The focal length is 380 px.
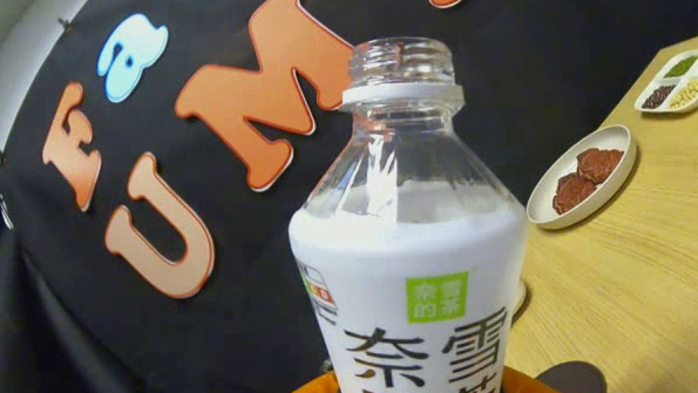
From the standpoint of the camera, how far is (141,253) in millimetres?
761

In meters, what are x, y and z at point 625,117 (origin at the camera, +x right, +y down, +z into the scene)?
(0.408, -0.143, 0.458)

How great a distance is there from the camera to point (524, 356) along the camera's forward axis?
0.893 feet

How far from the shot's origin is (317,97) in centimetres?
64.6

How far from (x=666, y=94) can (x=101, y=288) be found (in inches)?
47.87

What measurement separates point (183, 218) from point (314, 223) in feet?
2.37

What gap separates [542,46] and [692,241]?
20.18 inches

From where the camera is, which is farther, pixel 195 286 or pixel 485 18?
pixel 195 286

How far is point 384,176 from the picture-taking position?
0.264ft

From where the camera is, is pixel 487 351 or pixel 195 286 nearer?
pixel 487 351

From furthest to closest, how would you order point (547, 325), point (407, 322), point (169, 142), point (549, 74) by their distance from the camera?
1. point (169, 142)
2. point (549, 74)
3. point (547, 325)
4. point (407, 322)

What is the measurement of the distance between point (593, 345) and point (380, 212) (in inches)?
9.46

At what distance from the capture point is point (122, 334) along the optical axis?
0.80m

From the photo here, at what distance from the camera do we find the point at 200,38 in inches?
27.15

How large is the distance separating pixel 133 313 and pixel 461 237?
37.61 inches

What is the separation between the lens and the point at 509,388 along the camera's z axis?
10.6cm

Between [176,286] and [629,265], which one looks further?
[176,286]

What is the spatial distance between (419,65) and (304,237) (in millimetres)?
52

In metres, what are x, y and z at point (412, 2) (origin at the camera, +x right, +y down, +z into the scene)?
(0.097, -0.400, 0.603)

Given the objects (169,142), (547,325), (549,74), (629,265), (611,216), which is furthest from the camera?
(169,142)

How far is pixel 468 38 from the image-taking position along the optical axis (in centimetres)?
59.0

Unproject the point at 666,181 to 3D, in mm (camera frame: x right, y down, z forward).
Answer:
(297, -20, 273)

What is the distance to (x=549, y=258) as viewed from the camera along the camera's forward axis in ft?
1.18
